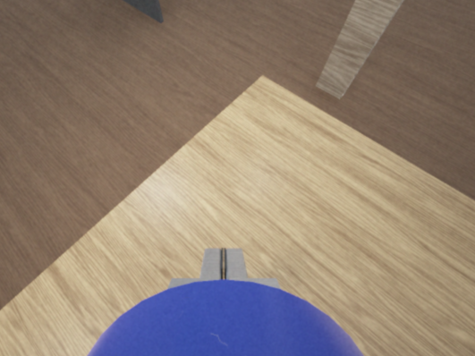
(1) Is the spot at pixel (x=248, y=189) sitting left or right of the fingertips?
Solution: right
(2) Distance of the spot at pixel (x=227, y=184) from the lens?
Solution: roughly 57.3 cm
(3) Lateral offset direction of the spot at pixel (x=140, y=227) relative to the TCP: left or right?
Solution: left
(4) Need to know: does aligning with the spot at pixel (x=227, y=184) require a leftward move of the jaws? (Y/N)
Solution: N
